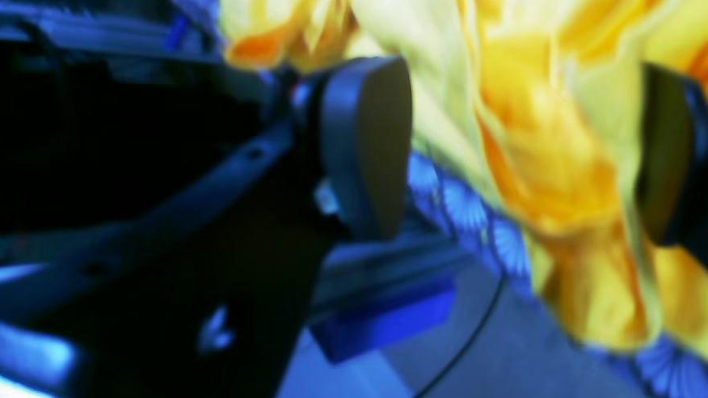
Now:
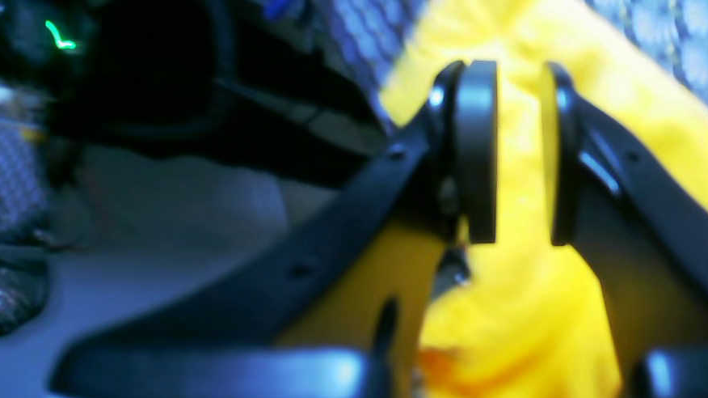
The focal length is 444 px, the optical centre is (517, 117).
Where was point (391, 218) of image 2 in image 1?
on the gripper
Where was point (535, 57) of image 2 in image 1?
out of view
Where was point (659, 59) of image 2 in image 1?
out of view
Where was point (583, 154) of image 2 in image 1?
on the gripper
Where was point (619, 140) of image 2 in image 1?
on the gripper
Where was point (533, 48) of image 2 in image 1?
out of view
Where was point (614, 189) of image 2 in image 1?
on the gripper
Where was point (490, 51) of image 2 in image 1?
out of view
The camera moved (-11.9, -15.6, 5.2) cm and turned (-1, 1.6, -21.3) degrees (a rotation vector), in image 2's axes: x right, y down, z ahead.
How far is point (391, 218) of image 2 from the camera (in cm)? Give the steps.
In image 1: it moves with the camera, so can't triangulate
Estimated depth ≈ 7.1 cm
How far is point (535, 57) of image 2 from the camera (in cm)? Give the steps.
In image 1: out of view, so can't triangulate
Estimated depth ≈ 24.5 cm
